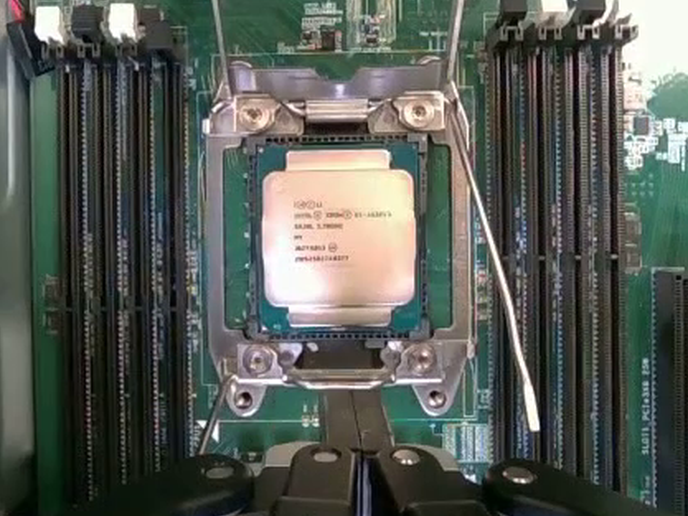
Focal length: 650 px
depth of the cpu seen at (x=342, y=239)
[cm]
18.2

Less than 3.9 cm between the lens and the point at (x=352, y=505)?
no

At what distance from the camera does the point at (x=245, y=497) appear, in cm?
10.2

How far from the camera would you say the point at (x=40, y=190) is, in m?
0.185

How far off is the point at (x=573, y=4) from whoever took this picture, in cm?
17.9

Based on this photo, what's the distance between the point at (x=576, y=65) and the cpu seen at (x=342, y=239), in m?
0.083

